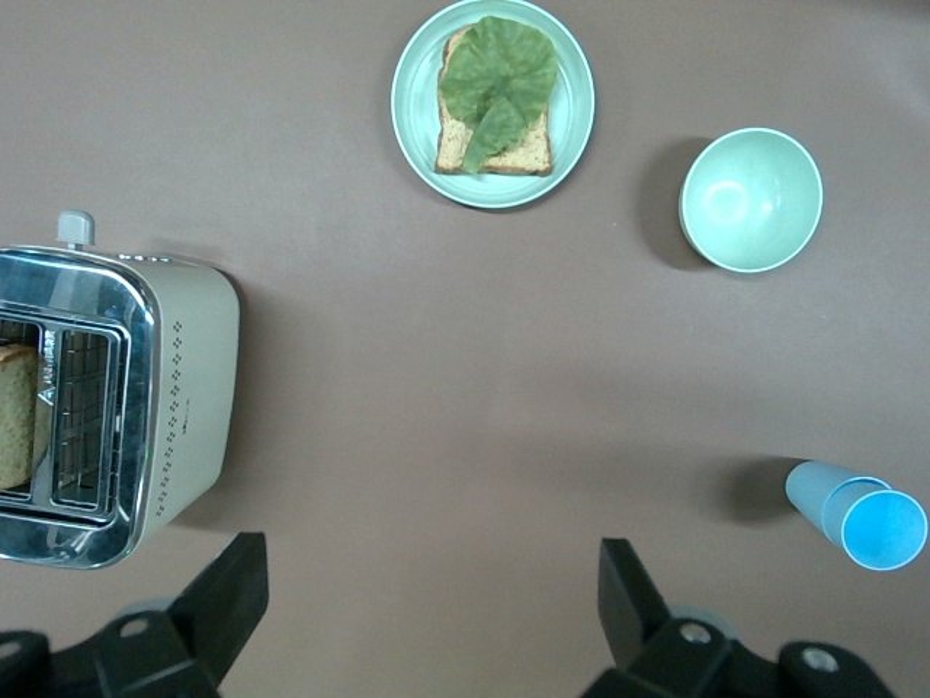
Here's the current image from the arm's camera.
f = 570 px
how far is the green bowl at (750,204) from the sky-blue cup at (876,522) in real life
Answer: 33.5 cm
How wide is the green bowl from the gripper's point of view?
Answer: 13.3 cm
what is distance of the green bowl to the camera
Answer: 57.2 cm
